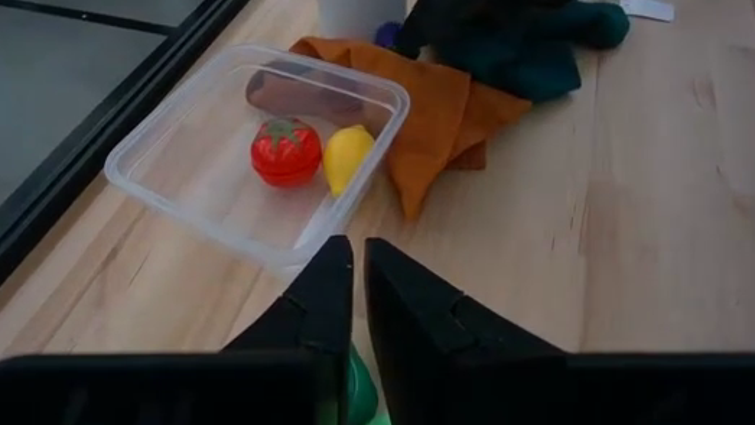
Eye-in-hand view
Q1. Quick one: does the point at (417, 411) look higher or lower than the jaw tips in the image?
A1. lower

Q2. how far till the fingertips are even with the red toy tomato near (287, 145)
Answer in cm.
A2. 23.3 cm

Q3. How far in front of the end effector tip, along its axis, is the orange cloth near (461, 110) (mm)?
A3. 253 mm

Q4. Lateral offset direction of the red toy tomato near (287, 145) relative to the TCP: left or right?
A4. left

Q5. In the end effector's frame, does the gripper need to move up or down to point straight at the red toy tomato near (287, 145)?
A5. down

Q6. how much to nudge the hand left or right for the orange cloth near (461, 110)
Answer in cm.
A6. right 9.9 cm

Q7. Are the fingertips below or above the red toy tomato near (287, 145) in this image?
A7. below

